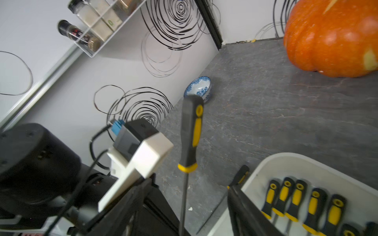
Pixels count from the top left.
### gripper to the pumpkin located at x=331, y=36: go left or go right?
right

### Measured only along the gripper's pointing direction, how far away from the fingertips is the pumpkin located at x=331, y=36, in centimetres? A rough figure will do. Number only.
20

